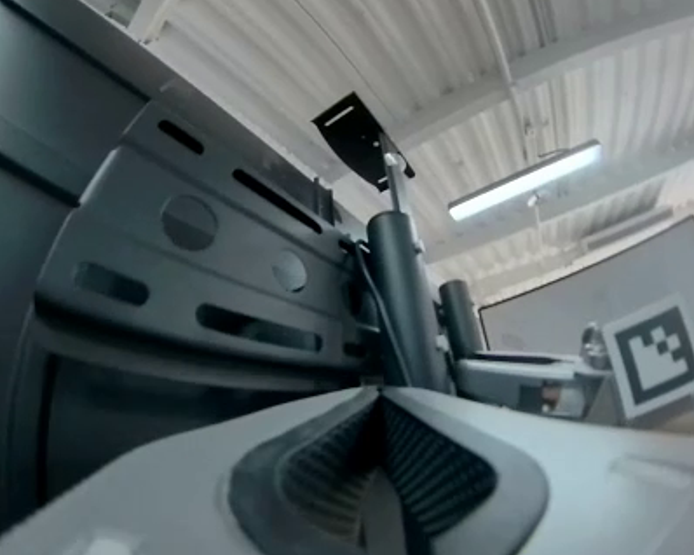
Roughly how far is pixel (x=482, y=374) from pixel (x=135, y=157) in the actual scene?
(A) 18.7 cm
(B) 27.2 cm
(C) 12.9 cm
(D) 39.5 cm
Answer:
B
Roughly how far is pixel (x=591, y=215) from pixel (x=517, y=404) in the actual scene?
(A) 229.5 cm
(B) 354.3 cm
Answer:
B
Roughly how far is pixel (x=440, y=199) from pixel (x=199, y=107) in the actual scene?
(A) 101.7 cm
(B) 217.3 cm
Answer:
B
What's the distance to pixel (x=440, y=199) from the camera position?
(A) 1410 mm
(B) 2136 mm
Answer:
B
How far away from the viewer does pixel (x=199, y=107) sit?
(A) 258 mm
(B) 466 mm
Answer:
A
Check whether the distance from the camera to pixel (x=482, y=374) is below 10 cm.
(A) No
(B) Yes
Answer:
A
